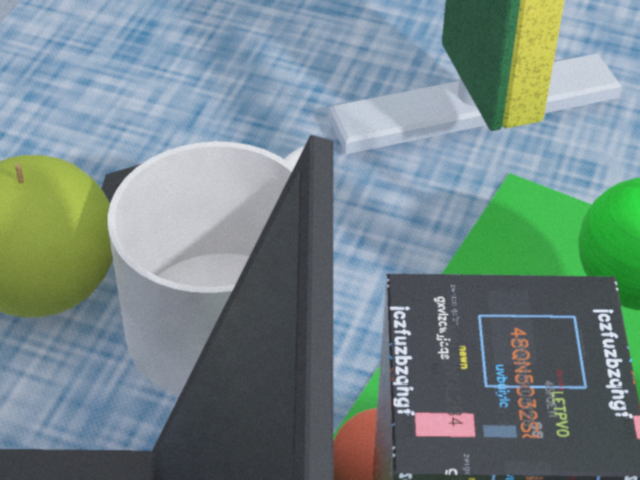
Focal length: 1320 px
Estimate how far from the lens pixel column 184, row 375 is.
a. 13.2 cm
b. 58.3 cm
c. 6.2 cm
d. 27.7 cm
b

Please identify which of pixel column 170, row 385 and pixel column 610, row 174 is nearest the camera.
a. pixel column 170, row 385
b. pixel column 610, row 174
a

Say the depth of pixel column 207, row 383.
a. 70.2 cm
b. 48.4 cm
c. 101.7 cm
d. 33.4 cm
b

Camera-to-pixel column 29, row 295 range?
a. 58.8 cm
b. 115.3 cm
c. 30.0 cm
a

